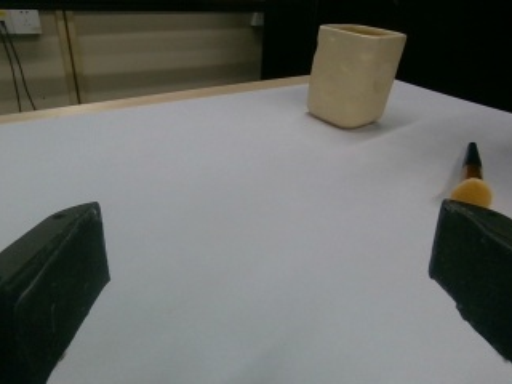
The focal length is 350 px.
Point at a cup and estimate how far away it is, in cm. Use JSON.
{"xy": [359, 52], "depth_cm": 37.6}
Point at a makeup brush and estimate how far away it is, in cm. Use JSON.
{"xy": [472, 192], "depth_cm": 28.2}
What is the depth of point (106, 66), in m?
1.429
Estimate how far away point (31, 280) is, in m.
0.062
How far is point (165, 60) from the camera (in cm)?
153.9
